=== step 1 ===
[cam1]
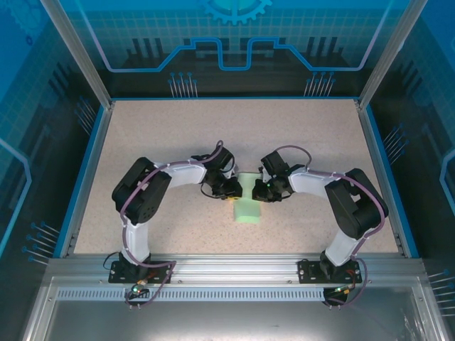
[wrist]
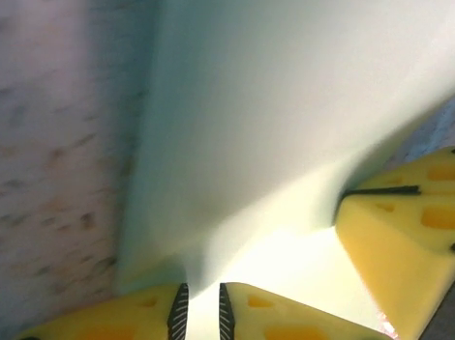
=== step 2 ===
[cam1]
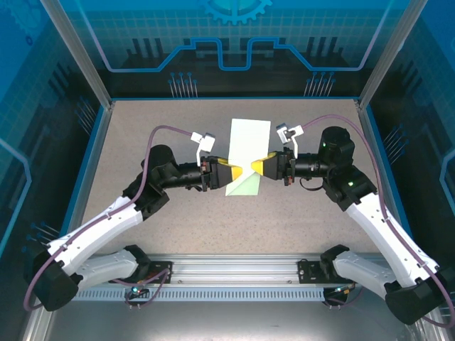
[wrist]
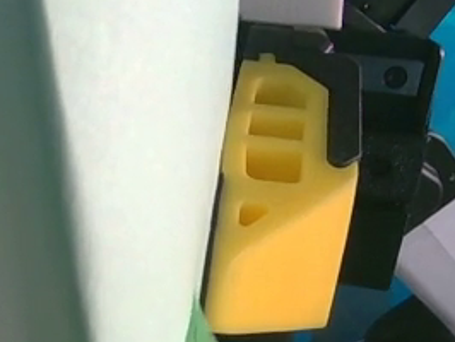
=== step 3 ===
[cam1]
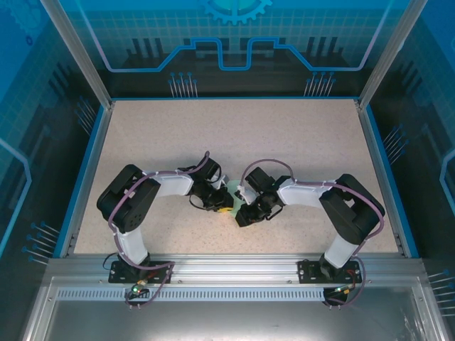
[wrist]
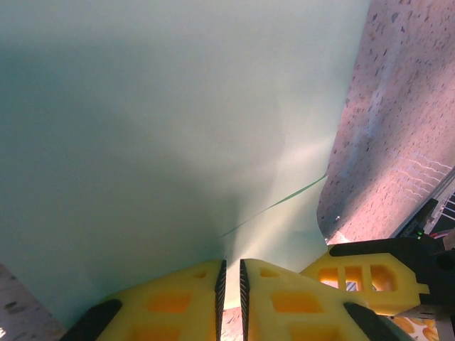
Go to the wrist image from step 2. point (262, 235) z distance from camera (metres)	0.114
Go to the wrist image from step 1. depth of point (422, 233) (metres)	0.097
